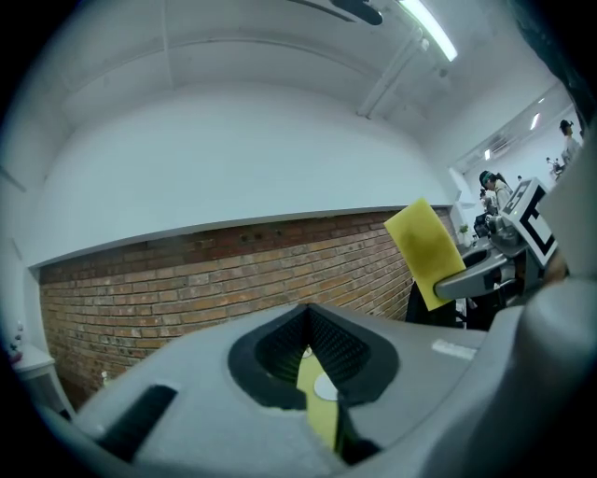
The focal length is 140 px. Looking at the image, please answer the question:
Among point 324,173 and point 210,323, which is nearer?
point 210,323

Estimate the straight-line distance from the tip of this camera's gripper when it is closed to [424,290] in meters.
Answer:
0.170

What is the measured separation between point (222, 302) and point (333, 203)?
78.6 cm

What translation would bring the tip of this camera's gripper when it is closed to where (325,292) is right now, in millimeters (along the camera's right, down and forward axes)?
(128, 267, 654)

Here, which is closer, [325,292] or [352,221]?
[325,292]

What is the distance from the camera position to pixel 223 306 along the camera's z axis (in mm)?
586

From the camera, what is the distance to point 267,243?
0.747m

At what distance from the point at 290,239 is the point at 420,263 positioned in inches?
26.63

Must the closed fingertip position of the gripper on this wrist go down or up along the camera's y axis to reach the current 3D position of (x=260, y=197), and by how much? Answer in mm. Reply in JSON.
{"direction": "up", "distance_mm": 246}

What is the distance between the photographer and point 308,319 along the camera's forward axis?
10.2 cm

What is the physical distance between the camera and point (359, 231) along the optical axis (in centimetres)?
97.0

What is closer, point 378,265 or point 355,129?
point 378,265

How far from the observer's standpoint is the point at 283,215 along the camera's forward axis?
68.0 centimetres

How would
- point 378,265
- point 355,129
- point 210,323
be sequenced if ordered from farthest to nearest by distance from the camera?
1. point 355,129
2. point 378,265
3. point 210,323

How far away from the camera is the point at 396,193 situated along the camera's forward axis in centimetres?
105.0

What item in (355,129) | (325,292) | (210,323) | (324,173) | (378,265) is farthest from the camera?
(355,129)

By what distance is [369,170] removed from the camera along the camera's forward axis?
1019 mm

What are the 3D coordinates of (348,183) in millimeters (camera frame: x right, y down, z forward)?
(316, -357, 883)

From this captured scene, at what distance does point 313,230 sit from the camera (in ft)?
2.818

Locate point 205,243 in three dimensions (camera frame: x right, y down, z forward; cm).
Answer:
(-49.2, 3.4, 64.3)

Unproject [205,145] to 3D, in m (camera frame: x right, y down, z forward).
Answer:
(-0.560, -0.537, 0.645)

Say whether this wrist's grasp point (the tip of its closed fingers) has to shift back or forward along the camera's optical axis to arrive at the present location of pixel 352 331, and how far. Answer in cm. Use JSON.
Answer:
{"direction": "back", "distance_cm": 5.0}

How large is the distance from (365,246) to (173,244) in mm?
1180

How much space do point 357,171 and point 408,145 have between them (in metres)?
1.713

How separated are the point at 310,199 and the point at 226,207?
0.426m

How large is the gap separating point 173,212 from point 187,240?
0.555ft

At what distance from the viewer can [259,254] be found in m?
0.718
